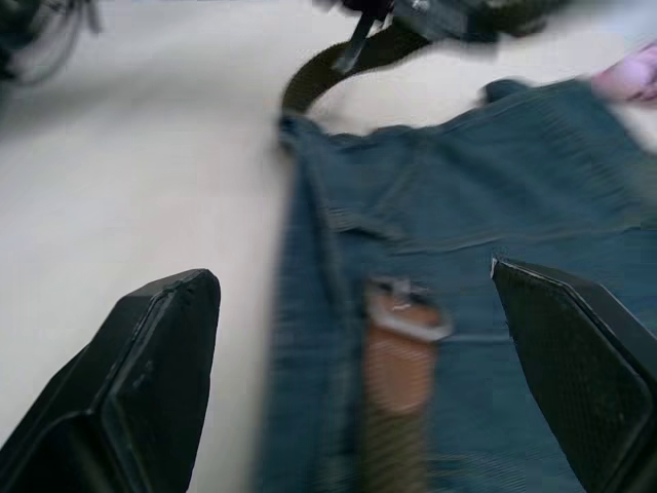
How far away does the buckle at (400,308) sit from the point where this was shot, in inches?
7.3 inches
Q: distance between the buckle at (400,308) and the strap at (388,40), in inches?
6.8 inches
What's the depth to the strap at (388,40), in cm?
25.6 centimeters
